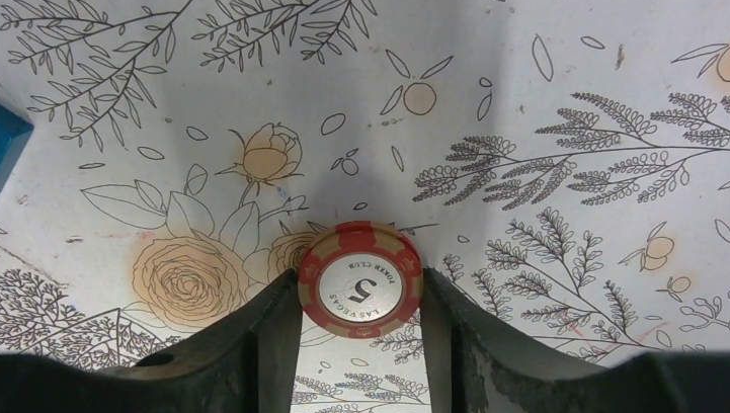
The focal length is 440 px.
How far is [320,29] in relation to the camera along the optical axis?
11.7cm

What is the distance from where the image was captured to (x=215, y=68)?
0.12m

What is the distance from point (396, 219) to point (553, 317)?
7.3cm

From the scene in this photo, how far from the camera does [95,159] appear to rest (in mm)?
130

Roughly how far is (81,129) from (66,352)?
0.09 metres

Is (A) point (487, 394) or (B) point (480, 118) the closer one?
(A) point (487, 394)

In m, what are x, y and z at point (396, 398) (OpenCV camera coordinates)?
(0.013, 0.079, 0.176)

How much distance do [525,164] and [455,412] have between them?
78 mm

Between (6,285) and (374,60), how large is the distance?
14.5cm

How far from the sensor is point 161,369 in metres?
0.07

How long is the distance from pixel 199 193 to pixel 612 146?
0.415ft

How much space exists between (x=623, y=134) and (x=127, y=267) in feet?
0.54

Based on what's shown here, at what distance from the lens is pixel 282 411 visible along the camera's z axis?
11.2 cm

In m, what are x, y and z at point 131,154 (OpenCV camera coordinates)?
(-0.069, -0.015, 0.129)

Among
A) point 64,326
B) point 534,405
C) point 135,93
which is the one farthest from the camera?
point 64,326

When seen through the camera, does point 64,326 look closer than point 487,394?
No

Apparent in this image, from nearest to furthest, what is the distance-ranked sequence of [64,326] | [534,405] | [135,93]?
[534,405] < [135,93] < [64,326]

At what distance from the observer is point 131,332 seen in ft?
0.52

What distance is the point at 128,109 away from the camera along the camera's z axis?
0.407ft

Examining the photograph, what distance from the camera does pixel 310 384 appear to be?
0.17 metres

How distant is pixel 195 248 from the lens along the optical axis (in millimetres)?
144

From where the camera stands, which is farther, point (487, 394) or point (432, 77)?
point (432, 77)

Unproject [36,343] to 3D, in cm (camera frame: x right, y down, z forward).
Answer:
(-12.2, 5.1, 15.9)
